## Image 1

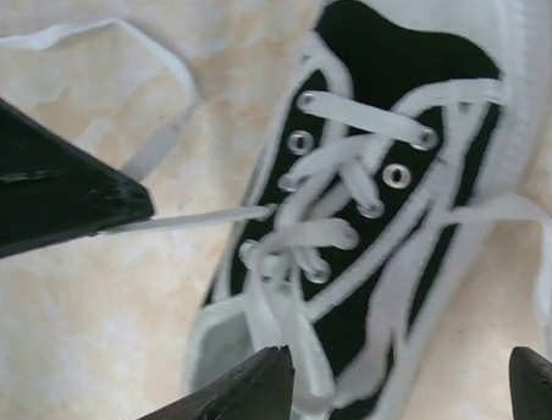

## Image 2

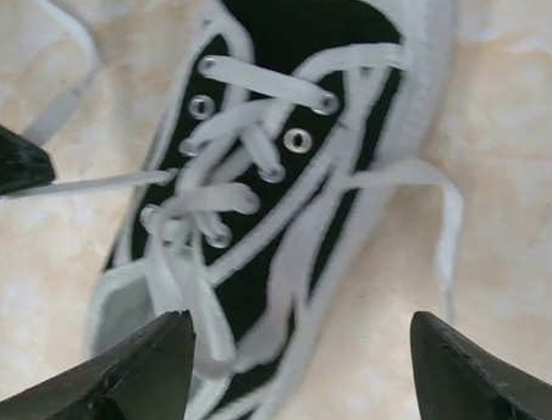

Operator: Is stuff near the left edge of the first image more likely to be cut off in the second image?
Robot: yes
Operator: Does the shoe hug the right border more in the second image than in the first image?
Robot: no
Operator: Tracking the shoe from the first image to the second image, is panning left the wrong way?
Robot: no
